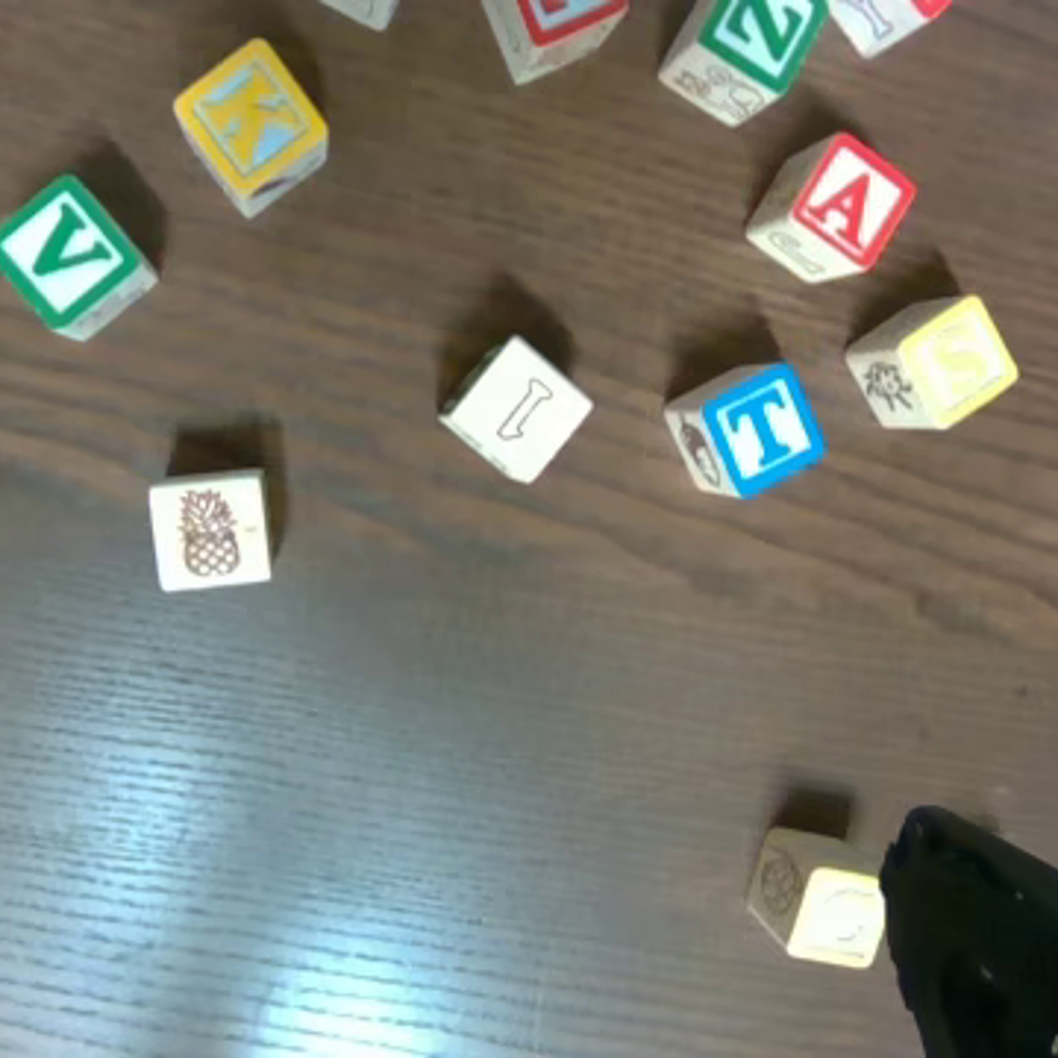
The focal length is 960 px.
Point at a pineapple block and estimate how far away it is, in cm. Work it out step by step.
Location: (213, 504)
Endpoints: (153, 537), (267, 524)
Size in the image = sqrt((267 - 153)**2 + (537 - 524)**2) = 115 px
Real size ~ 3.1 cm
Distance = focal length * real size / size in the image = 960 * 3.1 / 115 = 25.9 cm
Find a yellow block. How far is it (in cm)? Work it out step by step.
Location: (956, 362)
Endpoints: (916, 385), (1001, 338)
Size in the image = sqrt((1001 - 916)**2 + (385 - 338)**2) = 97 px
Real size ~ 3.0 cm
Distance = focal length * real size / size in the image = 960 * 3.0 / 97 = 29.7 cm
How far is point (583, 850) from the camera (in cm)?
31.8
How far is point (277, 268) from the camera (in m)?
0.284
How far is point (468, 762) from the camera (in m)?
0.310
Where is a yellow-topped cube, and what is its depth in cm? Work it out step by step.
Location: (251, 121)
Endpoints: (204, 164), (301, 92)
Size in the image = sqrt((301 - 204)**2 + (164 - 92)**2) = 121 px
Real size ~ 3.2 cm
Distance = focal length * real size / size in the image = 960 * 3.2 / 121 = 25.4 cm
